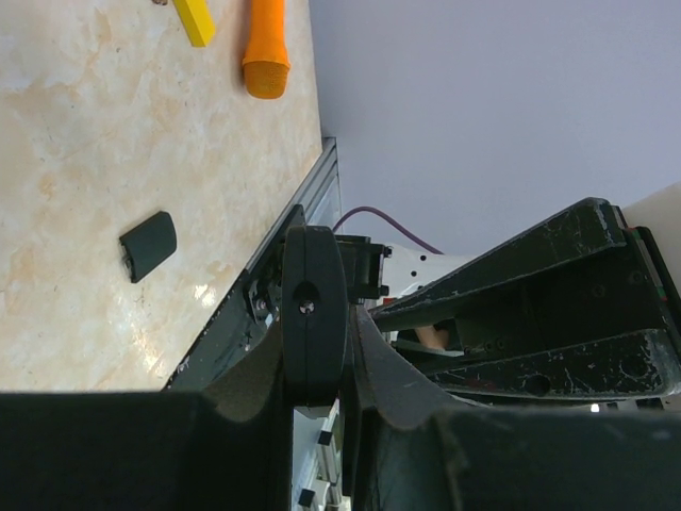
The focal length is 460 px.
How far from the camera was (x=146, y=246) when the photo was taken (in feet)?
1.148

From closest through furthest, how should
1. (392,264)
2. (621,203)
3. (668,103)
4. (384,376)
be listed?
1. (384,376)
2. (392,264)
3. (668,103)
4. (621,203)

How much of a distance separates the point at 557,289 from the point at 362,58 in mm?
640

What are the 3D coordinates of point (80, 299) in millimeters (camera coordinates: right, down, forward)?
(-173, 29, 298)

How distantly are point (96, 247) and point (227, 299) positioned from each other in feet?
0.673

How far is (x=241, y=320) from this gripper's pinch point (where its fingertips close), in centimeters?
40.5

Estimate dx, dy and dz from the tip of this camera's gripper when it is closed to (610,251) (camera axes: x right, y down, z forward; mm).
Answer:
(107, -21, 27)

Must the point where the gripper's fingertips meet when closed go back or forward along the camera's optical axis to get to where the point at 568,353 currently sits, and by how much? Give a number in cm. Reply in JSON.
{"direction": "forward", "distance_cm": 2.2}

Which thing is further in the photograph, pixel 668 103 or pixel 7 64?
pixel 668 103

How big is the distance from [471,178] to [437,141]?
91 mm

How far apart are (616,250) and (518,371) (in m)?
0.059

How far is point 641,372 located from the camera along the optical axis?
0.516ft

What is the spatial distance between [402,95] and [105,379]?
61.7 cm

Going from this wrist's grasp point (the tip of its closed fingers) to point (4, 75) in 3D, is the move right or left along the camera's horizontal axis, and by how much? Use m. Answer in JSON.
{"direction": "left", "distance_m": 0.171}

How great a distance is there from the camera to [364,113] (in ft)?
2.596

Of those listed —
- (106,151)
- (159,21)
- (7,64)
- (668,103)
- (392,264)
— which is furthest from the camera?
(668,103)

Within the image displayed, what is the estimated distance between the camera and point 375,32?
2.320 ft

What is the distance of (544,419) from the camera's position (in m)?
0.036

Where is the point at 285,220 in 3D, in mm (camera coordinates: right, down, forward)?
(-77, -48, 642)

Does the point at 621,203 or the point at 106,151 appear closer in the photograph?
the point at 106,151

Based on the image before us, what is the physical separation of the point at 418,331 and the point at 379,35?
62.3 cm

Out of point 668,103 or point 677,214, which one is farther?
point 668,103

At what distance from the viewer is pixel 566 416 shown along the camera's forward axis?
0.035 m

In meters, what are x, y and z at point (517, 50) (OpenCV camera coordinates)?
(0.258, -0.299, 0.676)

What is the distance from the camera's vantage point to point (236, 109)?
479 mm

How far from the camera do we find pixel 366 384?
0.092 meters

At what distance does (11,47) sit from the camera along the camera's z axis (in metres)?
0.235
